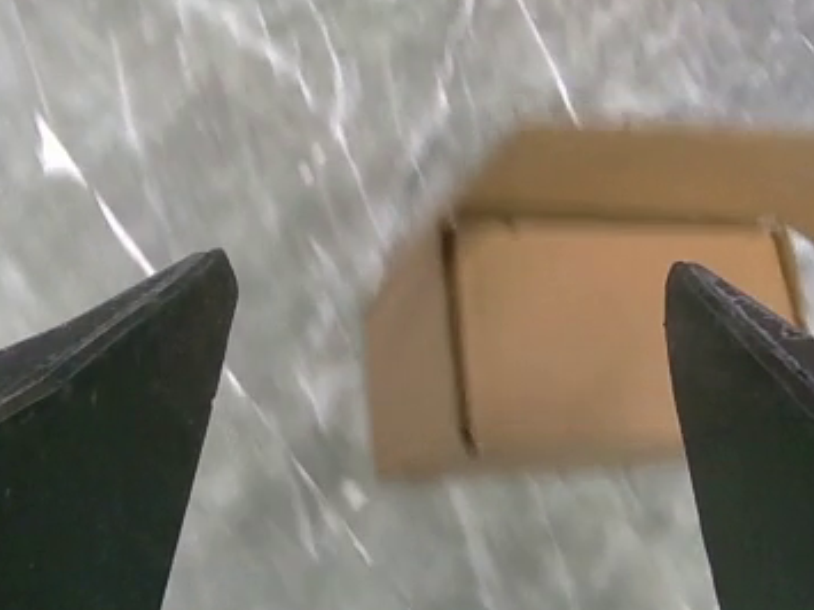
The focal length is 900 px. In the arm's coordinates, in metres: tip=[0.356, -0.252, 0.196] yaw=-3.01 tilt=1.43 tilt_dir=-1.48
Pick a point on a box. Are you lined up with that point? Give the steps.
Box: at (517, 356)
Going straight down, the gripper lands at: (302, 493)
Offset right in the image ≈ 0.041 m
Offset up in the image ≈ 0.018 m
Image right, in the arm's axes = (cos(yaw), sin(yaw)) = (cos(-3.01), sin(-3.01)) = (-0.991, -0.131)
Image up, in the arm's axes = (-sin(yaw), cos(yaw)) = (0.131, -0.991)
Move = offset right · image right + offset up · image up = 0.041 · (-0.991, -0.131) + 0.018 · (0.131, -0.991) = (-0.038, -0.023) m
Goal = tip + move = (0.356, -0.252) + (-0.038, -0.023) = (0.318, -0.275) m
Distance to move = √((-0.038)² + (-0.023)²) = 0.044 m
Lined up (within 0.02 m)? 0.044 ≥ 0.02, so no
